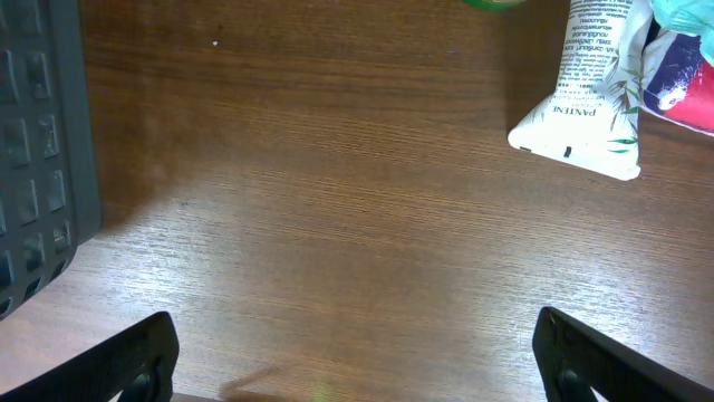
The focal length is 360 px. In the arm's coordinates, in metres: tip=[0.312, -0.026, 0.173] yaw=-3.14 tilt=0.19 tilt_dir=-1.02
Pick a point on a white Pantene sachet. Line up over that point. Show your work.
White Pantene sachet: pixel (578, 128)
Where the gripper would land: (381, 175)
Error right in the image ≈ 0.112 m
Error up in the image ≈ 0.042 m
Image right, in the arm's axes = (cos(yaw), sin(yaw)) = (cos(-3.14), sin(-3.14)) = (-1.000, -0.002)
Image up, in the arm's axes = (-sin(yaw), cos(yaw)) = (0.002, -1.000)
Move = error right × image right + error up × image up = 0.112 × (-1.000, -0.002) + 0.042 × (0.002, -1.000) = (-0.112, -0.042) m
Goal = tip + move = (0.312, -0.026) + (-0.112, -0.042) = (0.200, -0.068) m
Distance to move = √((-0.112)² + (-0.042)²) = 0.120 m
Lined up before moving (within 0.02 m)? 0.120 ≥ 0.02, so no
